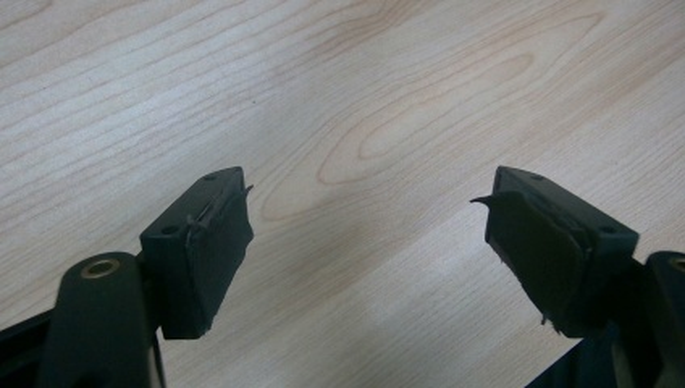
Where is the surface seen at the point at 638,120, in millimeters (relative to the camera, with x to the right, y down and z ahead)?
(154, -38, 181)

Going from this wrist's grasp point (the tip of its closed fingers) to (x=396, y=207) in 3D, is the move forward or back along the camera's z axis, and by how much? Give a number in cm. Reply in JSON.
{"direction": "forward", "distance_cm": 5.0}

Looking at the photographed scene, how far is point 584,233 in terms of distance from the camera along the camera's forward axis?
0.071m

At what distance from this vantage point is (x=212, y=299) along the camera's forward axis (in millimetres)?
81

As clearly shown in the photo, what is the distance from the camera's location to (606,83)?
18.1 cm

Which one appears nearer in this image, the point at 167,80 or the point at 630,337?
the point at 630,337

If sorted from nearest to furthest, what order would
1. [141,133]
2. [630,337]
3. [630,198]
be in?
[630,337] → [141,133] → [630,198]

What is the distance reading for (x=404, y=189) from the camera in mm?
163

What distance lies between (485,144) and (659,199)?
3.85 inches

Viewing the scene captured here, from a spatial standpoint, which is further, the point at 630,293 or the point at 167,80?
the point at 167,80

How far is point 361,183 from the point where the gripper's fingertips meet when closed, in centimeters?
4.9

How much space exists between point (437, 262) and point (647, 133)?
0.435 ft

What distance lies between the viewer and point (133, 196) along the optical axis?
0.149 meters

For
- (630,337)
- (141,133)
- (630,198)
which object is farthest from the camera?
(630,198)

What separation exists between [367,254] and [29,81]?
16.4 cm

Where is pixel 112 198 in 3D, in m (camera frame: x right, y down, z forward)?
(-0.098, 0.002, 0.148)

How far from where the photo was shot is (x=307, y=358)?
0.151 metres

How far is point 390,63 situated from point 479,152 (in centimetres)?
6.0

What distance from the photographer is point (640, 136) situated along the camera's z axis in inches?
7.10

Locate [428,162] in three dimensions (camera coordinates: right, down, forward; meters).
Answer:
(0.041, -0.015, 0.165)

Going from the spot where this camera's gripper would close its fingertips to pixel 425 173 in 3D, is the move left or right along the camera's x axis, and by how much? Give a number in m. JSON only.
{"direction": "right", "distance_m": 0.029}

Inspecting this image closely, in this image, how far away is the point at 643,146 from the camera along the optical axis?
18.0 centimetres

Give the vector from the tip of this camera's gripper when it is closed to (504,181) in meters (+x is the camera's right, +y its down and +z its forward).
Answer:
(0.036, -0.005, -0.014)

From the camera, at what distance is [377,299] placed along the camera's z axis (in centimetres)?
15.7

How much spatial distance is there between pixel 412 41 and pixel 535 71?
65mm

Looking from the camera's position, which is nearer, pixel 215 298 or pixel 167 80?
pixel 215 298

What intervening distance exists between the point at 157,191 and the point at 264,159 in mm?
48
